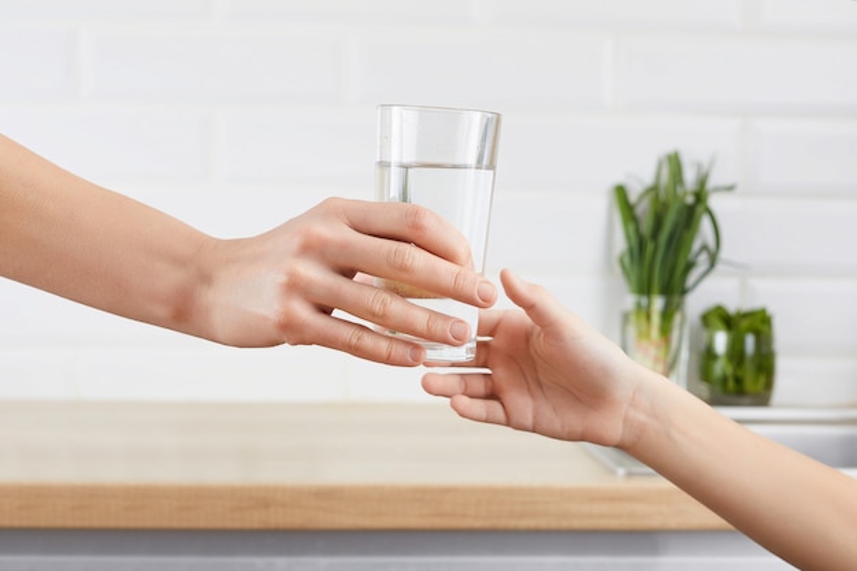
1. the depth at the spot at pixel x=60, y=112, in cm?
158.9 cm
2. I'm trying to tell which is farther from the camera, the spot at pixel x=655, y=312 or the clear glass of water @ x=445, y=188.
The spot at pixel x=655, y=312
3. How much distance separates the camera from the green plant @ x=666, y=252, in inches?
61.6 in
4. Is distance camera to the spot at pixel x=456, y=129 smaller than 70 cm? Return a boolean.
False
